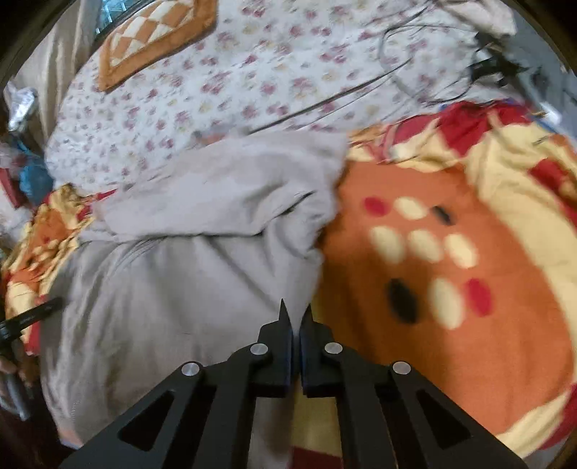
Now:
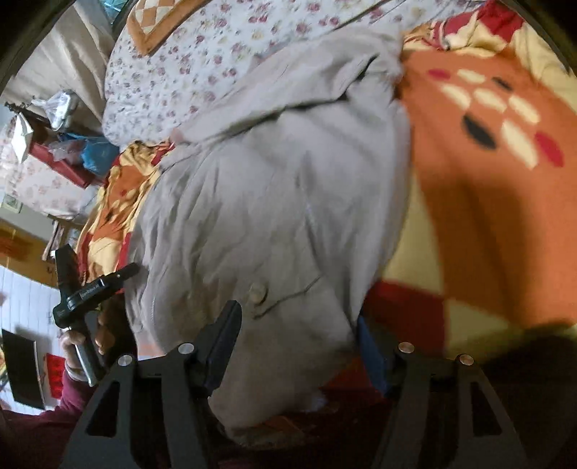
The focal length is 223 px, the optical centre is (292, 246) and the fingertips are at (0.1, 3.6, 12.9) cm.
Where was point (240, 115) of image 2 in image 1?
[157, 226]
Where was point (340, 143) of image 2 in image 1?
[246, 293]
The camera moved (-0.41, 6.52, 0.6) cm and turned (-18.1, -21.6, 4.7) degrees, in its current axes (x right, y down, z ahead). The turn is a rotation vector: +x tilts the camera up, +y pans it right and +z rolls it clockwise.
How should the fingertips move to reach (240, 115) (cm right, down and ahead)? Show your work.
Same point in image 1: (157, 226)
Lens distortion: too large to triangulate
Depth by eye ~ 21.5 cm
Right of the camera ~ -5.9 cm
Down from the camera ~ -14.8 cm
From the fingertips = (right, down, depth) - fingertips = (-5.9, -14.8, 21.5) - (0.1, 3.6, 12.9) = (-6.0, -18.4, 8.6) cm
If I closed now, would that point be between the fingertips? no
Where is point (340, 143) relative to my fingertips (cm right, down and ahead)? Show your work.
Same point in image 1: (246, 293)
Lens distortion: too large to triangulate
Depth by eye ~ 14.8 cm
Right of the camera ~ 3.5 cm
Down from the camera ~ -7.6 cm
From the fingertips = (right, down, depth) - fingertips = (3.5, -7.6, 14.8) - (0.1, 3.6, 12.9) = (3.4, -11.2, 1.9) cm
If I closed now, would that point be between the fingertips? no
